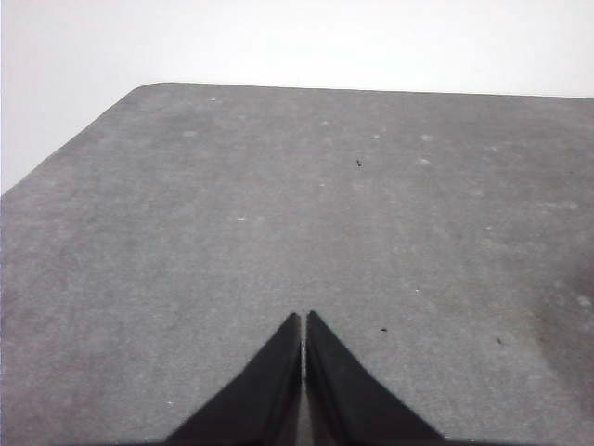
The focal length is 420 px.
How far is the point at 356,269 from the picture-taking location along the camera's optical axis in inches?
12.91

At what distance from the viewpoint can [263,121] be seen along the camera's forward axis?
58.9 centimetres

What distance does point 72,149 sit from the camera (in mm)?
498

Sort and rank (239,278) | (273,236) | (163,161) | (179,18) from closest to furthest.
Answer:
(239,278) < (273,236) < (163,161) < (179,18)

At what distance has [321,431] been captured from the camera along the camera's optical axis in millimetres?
97

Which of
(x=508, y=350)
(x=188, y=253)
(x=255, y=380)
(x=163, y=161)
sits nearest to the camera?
(x=255, y=380)

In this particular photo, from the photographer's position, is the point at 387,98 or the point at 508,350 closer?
the point at 508,350

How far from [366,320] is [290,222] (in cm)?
12.9

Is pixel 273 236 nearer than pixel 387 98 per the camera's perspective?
Yes

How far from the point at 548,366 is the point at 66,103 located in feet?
2.631

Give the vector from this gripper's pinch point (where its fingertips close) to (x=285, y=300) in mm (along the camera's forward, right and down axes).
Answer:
(175, -14, 25)

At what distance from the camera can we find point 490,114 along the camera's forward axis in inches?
24.97

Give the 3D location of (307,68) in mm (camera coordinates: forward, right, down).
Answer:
(703, 6, -258)

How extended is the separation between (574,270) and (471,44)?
18.65 inches

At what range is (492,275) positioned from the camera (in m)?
0.328

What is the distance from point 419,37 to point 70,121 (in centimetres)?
61.8

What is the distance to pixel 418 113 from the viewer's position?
630 mm

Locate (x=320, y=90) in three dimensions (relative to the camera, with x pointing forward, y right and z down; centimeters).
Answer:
(71.0, 2.8, -22.4)

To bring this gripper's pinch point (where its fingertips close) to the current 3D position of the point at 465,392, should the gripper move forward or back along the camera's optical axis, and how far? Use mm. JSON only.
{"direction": "forward", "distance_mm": 118}

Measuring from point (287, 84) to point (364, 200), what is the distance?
0.380 metres

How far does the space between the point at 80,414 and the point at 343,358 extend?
195 millimetres

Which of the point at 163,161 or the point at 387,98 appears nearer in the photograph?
the point at 163,161

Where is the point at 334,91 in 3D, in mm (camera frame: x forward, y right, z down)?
(712, 51, -223)

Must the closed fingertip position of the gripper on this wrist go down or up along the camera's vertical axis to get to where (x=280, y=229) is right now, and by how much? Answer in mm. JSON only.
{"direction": "up", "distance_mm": 24}

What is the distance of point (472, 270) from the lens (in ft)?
1.087

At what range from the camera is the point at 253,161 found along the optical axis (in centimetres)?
48.4

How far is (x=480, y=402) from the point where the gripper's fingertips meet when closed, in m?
0.165
